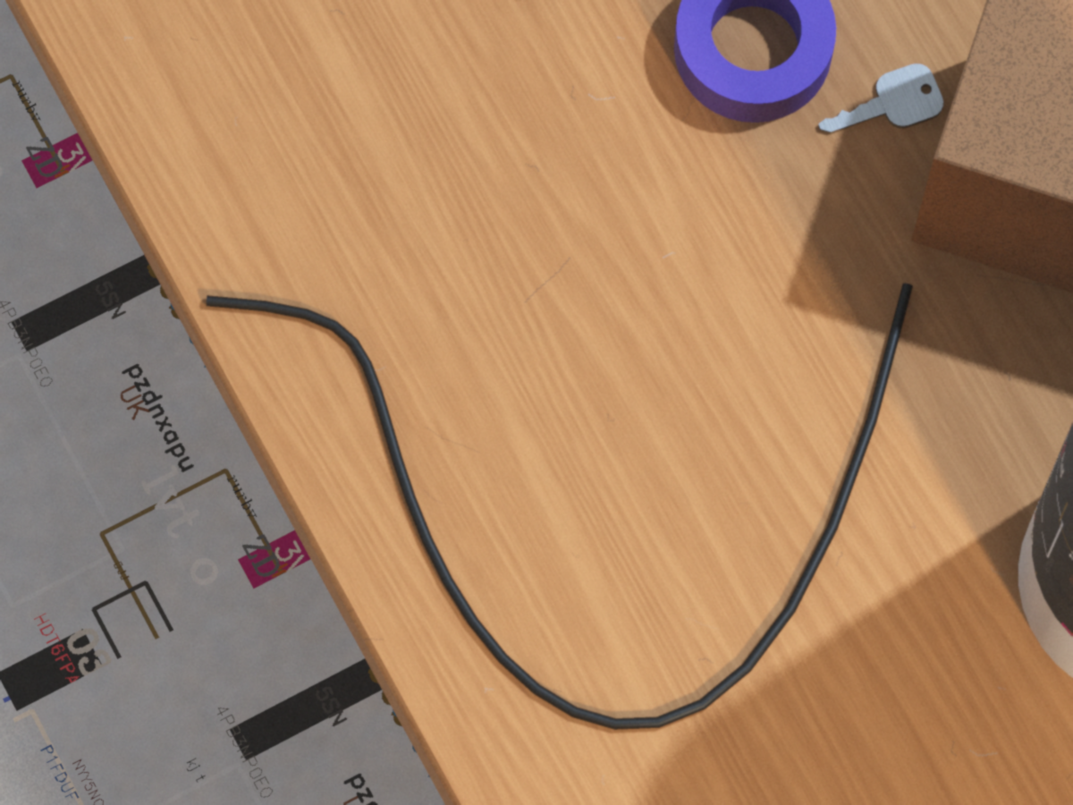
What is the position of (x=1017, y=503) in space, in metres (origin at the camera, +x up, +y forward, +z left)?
(-0.035, 1.623, -0.166)

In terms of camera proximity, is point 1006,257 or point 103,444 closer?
point 1006,257

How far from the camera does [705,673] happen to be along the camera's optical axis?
5.260 ft

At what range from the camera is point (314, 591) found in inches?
88.72

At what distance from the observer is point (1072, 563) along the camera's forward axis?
1514mm

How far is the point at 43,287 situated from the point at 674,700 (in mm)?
770

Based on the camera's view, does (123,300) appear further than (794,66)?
Yes

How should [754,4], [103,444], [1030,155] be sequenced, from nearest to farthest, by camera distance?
[1030,155], [754,4], [103,444]

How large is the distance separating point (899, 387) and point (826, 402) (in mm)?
26

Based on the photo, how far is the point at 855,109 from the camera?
166.2cm

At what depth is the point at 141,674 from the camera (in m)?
2.24

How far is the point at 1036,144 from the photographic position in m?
1.57

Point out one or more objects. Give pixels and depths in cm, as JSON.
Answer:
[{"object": "key", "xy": [895, 101], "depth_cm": 166.3}]

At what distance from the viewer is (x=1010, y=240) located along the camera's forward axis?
161.7 centimetres

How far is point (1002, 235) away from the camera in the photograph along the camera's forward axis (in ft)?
5.30

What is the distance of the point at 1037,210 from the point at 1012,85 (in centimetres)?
4.3

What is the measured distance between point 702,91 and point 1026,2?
129 millimetres

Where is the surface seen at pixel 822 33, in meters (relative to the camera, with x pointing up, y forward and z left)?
(0.130, 1.652, -0.100)
